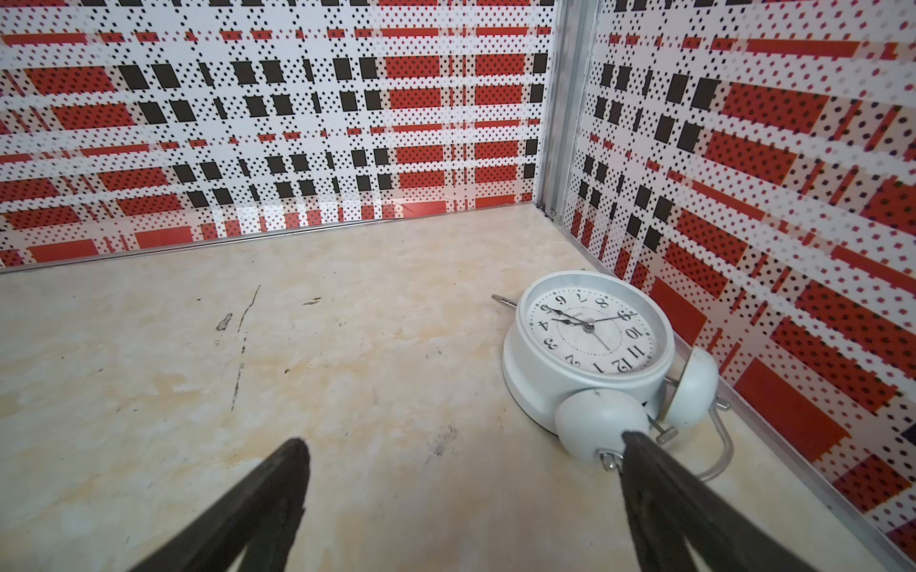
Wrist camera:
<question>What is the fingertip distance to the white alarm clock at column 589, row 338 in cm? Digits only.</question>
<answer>15.8</answer>
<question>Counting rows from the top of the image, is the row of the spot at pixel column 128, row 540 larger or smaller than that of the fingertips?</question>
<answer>larger</answer>
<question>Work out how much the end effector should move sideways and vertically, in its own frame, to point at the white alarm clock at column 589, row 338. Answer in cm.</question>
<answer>right by 8.9 / down by 4.5</answer>
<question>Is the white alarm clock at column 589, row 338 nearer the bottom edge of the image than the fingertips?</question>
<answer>no</answer>
